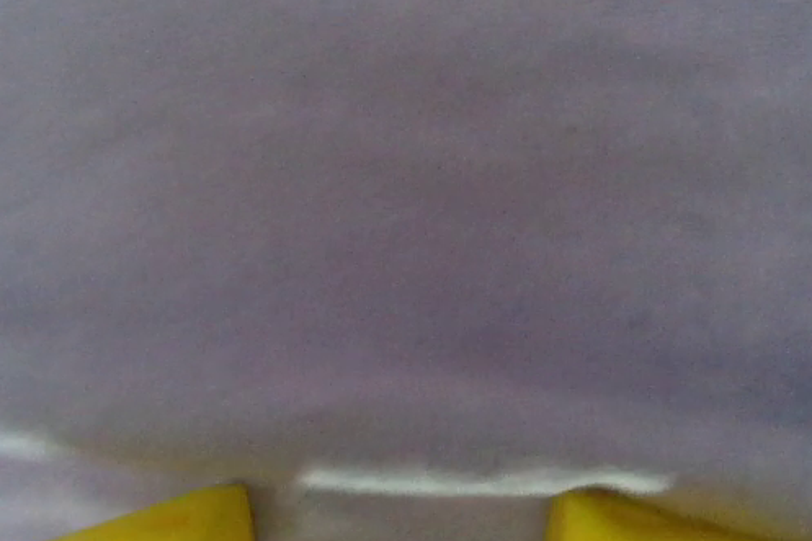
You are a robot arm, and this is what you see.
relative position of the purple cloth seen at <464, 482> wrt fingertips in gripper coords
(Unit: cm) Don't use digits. one centimetre to the right / one centimetre up / zero centimetres forward
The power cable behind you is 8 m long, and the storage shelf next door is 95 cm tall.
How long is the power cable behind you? 8 m
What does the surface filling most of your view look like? It is a plain, greyish-purple surface that looks soft, like fabric.
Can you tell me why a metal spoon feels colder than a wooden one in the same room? Metal conducts heat away from the hand faster than wood does.
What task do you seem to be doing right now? I seem to be reaching for or handling a piece of soft, cloth-like material.
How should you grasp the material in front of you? Pinch a fold gently
